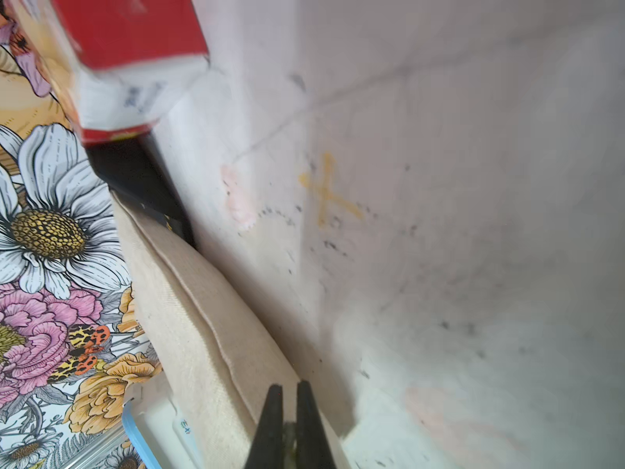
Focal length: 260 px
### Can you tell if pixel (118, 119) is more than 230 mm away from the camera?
no

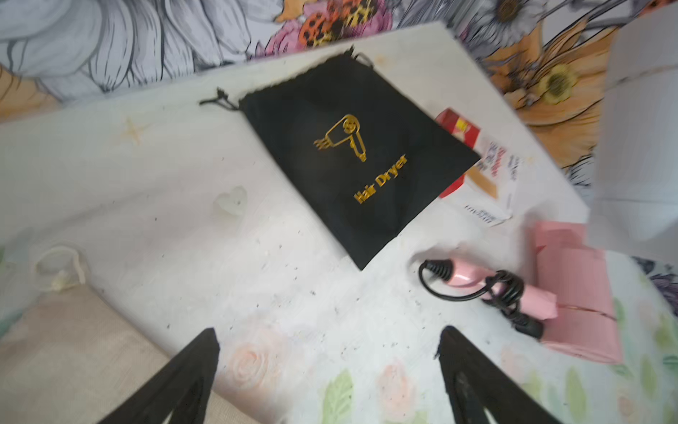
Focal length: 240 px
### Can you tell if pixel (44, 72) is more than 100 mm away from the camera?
yes

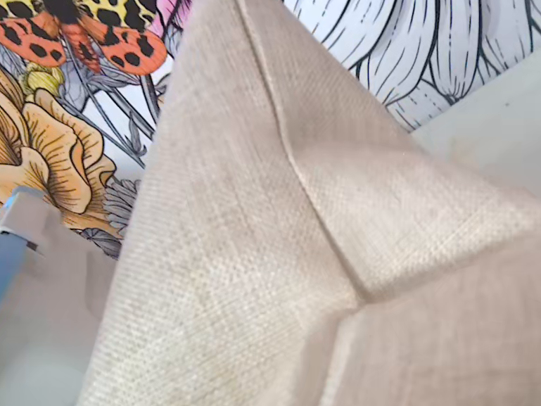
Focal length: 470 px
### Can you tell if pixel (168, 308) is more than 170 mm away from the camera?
no

